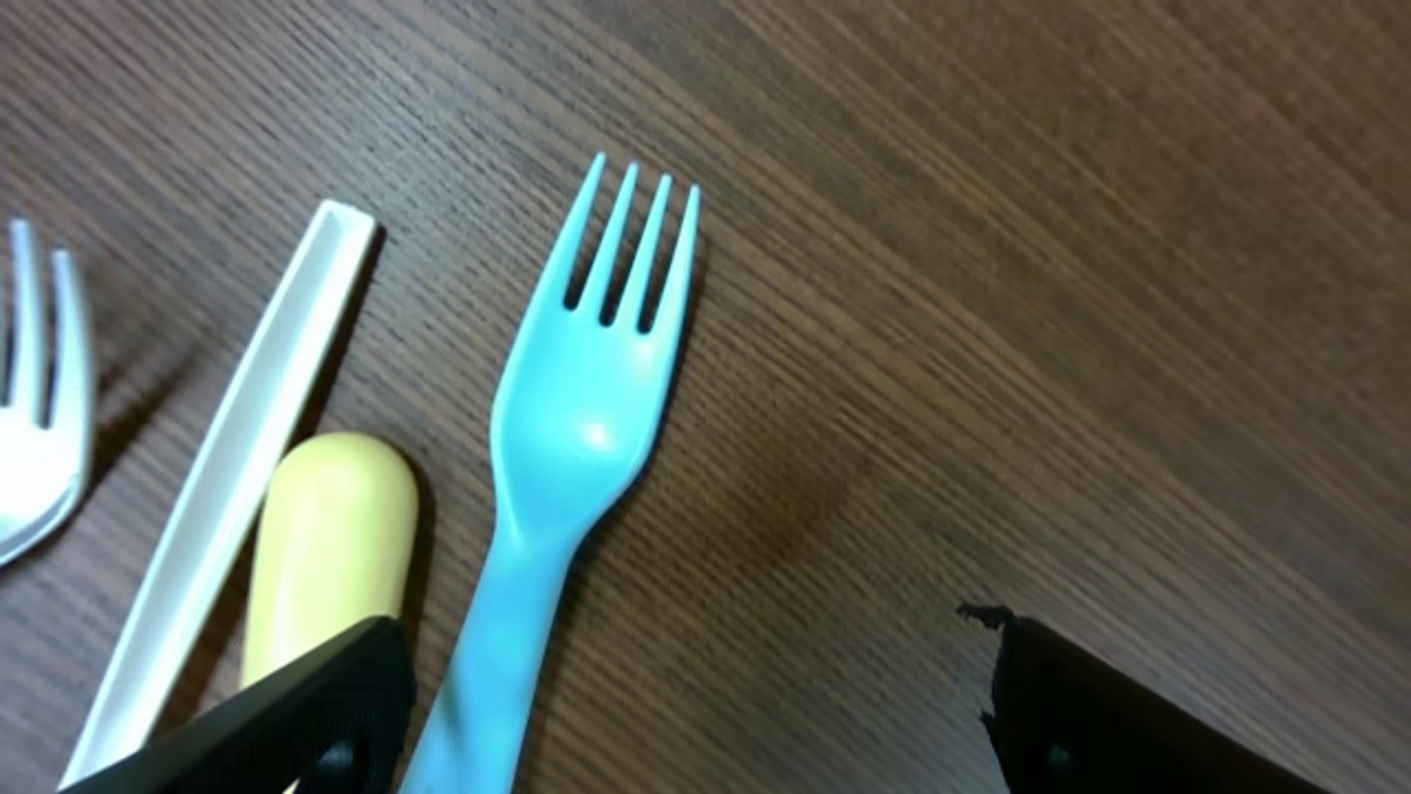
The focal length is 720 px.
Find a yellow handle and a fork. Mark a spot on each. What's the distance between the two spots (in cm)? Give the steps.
Yellow handle: pixel (340, 499), depth ≈ 10.7 cm
Fork: pixel (585, 382), depth ≈ 11.4 cm
Difference in the image plane ≈ 4.0 cm
Depth difference = 11.4 - 10.7 = 0.7 cm
Straight-line distance = √(difference in the image plane² + depth difference²) = √(4.0² + 0.7²) = 4.1 cm
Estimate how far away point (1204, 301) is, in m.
0.13
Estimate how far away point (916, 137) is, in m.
0.13
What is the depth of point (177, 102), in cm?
11.1
